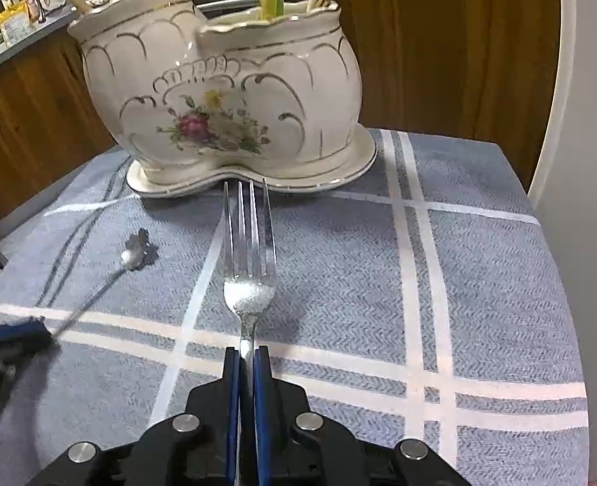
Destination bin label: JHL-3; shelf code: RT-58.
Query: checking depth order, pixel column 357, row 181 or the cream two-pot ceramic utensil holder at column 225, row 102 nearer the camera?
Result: The cream two-pot ceramic utensil holder at column 225, row 102
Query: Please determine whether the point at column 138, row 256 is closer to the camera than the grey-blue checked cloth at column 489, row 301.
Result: Nope
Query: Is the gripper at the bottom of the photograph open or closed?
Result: The gripper is closed around a handle.
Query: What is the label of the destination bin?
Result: The destination bin is labelled JHL-3.
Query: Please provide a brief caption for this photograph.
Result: Fork before a floral ceramic pot
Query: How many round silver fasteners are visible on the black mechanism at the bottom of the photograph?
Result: Four round silver fasteners are visible.
